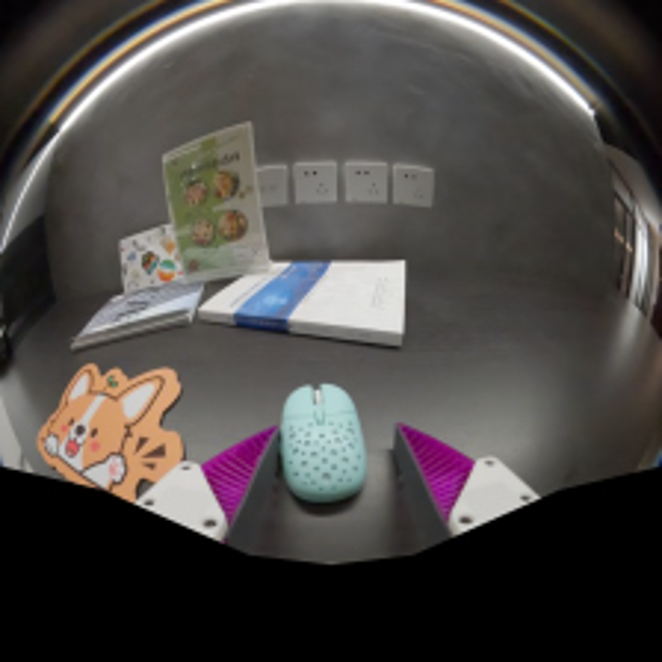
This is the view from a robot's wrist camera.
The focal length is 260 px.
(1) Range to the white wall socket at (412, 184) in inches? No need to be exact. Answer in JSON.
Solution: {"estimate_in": 18}
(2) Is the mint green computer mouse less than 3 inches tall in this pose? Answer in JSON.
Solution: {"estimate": true}
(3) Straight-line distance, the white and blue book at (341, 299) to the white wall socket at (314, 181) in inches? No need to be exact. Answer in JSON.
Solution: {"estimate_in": 11}
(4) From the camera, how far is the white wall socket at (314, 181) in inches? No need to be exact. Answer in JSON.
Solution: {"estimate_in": 18}
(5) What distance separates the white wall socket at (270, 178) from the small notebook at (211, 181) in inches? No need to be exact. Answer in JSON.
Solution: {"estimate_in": 5}
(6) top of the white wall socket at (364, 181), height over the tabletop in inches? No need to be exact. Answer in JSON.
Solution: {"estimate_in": 9}
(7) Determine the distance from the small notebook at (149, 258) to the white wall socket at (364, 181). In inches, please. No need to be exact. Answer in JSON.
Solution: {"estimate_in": 21}
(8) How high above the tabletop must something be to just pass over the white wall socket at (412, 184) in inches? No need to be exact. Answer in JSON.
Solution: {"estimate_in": 9}
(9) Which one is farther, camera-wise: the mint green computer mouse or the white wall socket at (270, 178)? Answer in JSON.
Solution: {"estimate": "white wall socket"}
